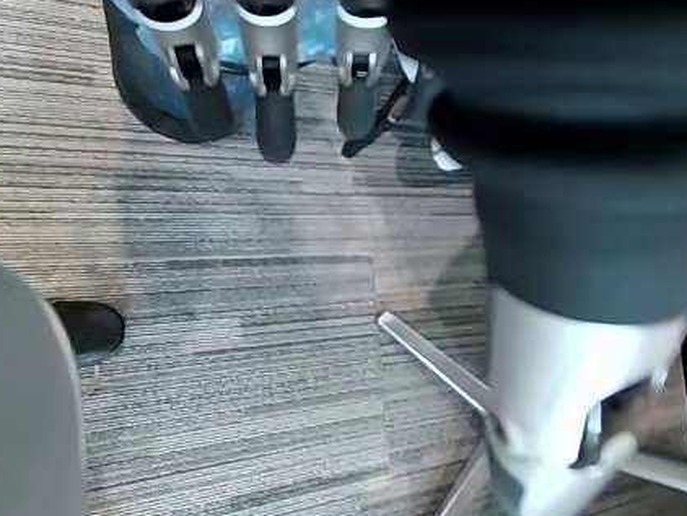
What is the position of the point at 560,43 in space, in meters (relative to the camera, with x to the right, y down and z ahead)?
(0.021, -0.020, 0.046)

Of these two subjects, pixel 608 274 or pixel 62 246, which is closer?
pixel 608 274

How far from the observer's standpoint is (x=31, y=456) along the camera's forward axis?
149 mm

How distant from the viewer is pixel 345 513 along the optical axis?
2.057 feet

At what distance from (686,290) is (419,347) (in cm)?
58.0

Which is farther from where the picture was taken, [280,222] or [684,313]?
[280,222]

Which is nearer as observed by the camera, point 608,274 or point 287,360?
point 608,274

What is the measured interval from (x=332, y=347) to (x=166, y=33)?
0.546m

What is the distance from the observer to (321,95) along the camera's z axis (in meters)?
0.666

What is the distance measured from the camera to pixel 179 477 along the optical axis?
54.9 cm

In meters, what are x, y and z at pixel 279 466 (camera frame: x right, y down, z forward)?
(-0.077, 0.248, 0.597)

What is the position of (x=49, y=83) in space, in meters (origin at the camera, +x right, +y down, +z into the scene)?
(-0.322, -0.191, 0.523)

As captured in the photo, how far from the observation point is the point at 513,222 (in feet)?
0.227

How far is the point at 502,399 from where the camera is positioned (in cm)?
12.8

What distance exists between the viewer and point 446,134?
6.9 centimetres

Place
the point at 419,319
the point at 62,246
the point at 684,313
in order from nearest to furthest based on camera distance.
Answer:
the point at 684,313
the point at 62,246
the point at 419,319

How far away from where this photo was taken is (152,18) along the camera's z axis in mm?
114

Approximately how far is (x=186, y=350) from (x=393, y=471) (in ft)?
1.035

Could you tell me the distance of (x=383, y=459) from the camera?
0.656 m

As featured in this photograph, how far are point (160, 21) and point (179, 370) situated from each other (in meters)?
0.498

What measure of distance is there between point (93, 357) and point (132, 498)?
0.159 meters

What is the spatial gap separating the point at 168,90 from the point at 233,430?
1.260 feet

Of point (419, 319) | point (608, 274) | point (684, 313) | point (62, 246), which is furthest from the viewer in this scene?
point (419, 319)
